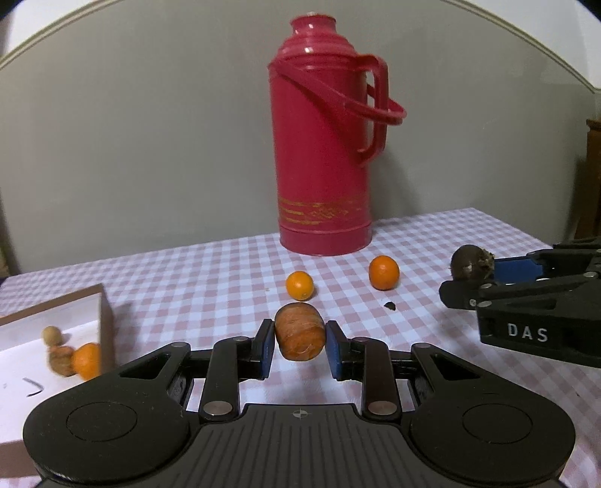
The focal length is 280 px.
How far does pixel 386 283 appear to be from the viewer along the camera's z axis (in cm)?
30.6

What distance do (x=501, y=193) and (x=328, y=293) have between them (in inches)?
24.78

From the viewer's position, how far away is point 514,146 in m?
0.560

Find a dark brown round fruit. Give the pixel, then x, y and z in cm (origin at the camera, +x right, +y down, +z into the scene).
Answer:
(468,261), at (11.5, 0.2, 16.9)

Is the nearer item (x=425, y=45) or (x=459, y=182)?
(x=425, y=45)

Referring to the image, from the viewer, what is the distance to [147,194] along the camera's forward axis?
464 millimetres

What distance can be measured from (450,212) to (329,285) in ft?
1.326

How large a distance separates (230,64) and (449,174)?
1.683ft

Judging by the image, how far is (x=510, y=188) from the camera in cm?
60.9

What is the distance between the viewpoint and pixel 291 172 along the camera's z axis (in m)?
0.380

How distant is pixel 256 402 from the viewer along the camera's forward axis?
191 mm

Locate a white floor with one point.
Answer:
[37, 366]

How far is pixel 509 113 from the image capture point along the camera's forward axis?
20.37 inches

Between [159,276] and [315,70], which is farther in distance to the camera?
[159,276]

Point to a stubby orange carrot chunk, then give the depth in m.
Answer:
(299, 330), 0.139 m

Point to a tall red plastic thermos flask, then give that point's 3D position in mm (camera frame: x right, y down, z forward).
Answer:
(322, 149), at (28, -143, 348)

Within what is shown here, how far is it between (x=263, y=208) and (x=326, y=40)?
32.1cm

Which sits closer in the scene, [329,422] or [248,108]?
[329,422]

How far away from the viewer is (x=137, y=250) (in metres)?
0.503

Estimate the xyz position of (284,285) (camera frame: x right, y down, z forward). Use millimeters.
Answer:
(-21, 32, 344)

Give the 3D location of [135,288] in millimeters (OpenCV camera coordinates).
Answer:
(-236, 43, 350)
